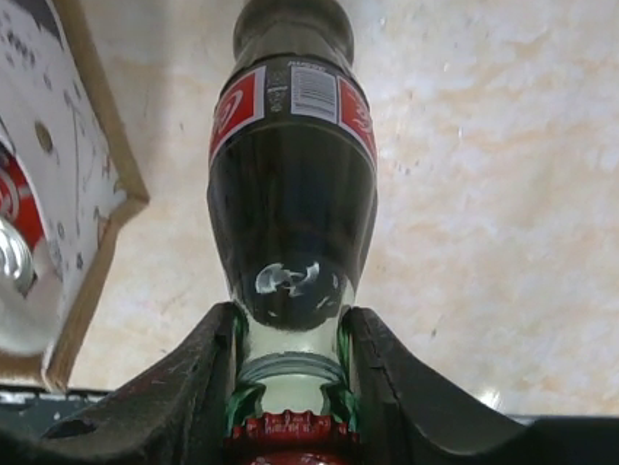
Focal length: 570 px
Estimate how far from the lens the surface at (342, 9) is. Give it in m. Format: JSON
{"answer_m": 0.299}

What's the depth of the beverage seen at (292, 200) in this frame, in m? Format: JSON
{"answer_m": 0.154}

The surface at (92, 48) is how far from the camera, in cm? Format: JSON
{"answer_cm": 30.5}

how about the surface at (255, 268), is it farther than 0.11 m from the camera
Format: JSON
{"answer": true}

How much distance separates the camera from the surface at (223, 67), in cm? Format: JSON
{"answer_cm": 31.7}

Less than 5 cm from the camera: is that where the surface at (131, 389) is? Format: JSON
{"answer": false}

